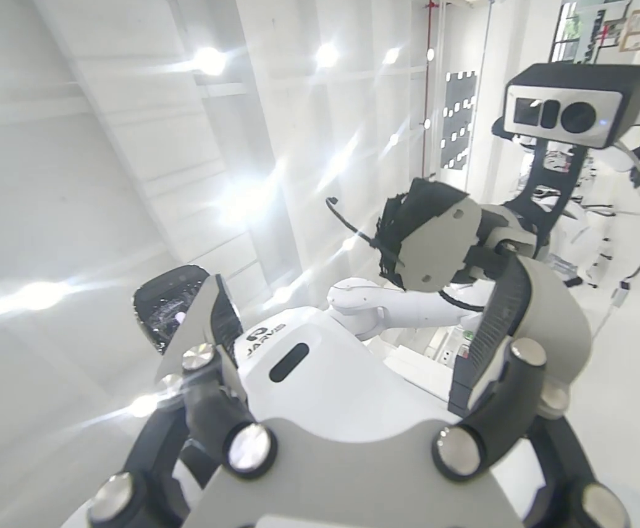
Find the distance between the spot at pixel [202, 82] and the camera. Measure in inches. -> 164.6 in
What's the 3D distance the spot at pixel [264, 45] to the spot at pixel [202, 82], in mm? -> 1168 mm
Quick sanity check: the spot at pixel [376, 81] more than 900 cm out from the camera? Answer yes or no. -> No
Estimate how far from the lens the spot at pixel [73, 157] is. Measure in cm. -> 363.5 cm
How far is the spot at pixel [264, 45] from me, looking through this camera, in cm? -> 438.0 cm
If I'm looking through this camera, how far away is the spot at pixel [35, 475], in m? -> 3.945 m
